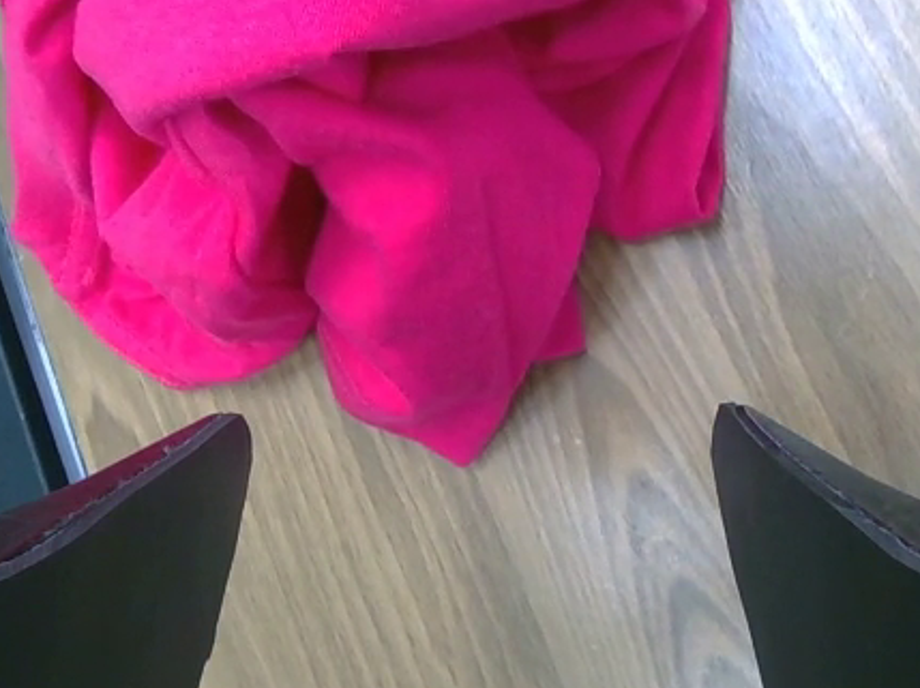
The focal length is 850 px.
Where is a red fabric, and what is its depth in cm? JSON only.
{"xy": [344, 56], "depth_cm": 14.9}
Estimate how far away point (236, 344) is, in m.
0.241
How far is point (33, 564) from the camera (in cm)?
8.3
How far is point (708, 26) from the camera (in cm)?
20.2
